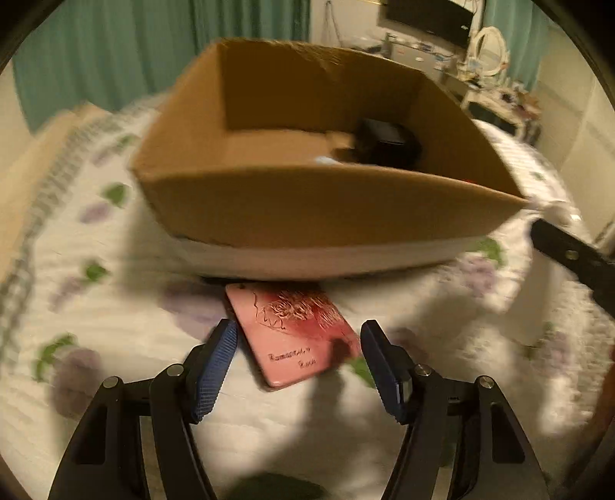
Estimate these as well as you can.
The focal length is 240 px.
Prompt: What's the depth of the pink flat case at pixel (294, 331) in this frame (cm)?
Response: About 11.6 centimeters.

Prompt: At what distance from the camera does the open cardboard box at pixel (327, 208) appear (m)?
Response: About 0.079 meters.

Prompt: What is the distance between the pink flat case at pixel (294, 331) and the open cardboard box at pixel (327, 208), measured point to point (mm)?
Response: About 66 millimeters.

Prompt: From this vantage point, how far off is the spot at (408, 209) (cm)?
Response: About 8.5 centimeters.

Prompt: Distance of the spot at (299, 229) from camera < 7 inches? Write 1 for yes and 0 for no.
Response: 1

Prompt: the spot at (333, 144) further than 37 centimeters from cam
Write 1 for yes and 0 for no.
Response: 0

